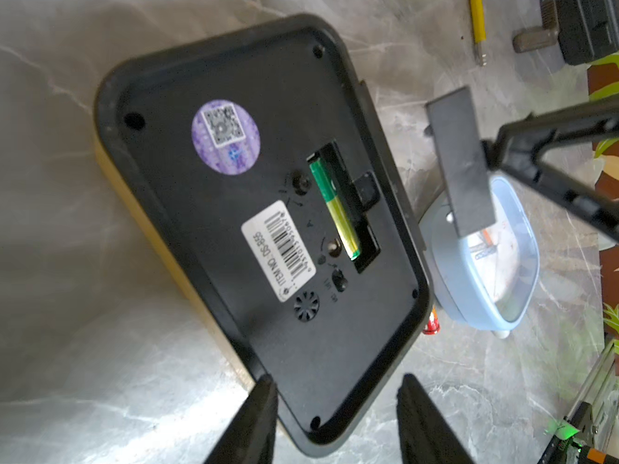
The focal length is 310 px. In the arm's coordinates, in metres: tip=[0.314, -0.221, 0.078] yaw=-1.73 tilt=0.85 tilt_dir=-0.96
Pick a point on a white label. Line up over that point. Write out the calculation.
White label: at (274, 241)
Spot straight below the gripper: (287, 366)
Offset right in the image ≈ -0.007 m
Offset up in the image ≈ 0.044 m
Image right, in the arm's axes = (cos(yaw), sin(yaw)) = (cos(-1.73), sin(-1.73)) = (-0.159, -0.987)
Image up, in the arm's axes = (-sin(yaw), cos(yaw)) = (0.987, -0.159)
Move = offset right · image right + offset up · image up = -0.007 · (-0.159, -0.987) + 0.044 · (0.987, -0.159) = (0.045, 0.000) m
Target = tip + move = (0.314, -0.221) + (0.045, 0.000) = (0.359, -0.221) m
Length of the move = √(0.045² + 0.000²) = 0.045 m
Lined up before the move (within 0.02 m)? 0.045 ≥ 0.02, so no
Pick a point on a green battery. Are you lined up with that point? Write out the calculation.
Green battery: at (321, 175)
Spot straight below the gripper: (287, 366)
Offset right in the image ≈ 0.014 m
Offset up in the image ≈ 0.070 m
Image right, in the arm's axes = (cos(yaw), sin(yaw)) = (cos(-1.73), sin(-1.73)) = (-0.159, -0.987)
Image up, in the arm's axes = (-sin(yaw), cos(yaw)) = (0.987, -0.159)
Move = offset right · image right + offset up · image up = 0.014 · (-0.159, -0.987) + 0.070 · (0.987, -0.159) = (0.067, -0.025) m
Target = tip + move = (0.314, -0.221) + (0.067, -0.025) = (0.381, -0.246) m
Length of the move = √(0.067² + (-0.025)²) = 0.072 m
Lined up (within 0.02 m)? 0.072 ≥ 0.02, so no
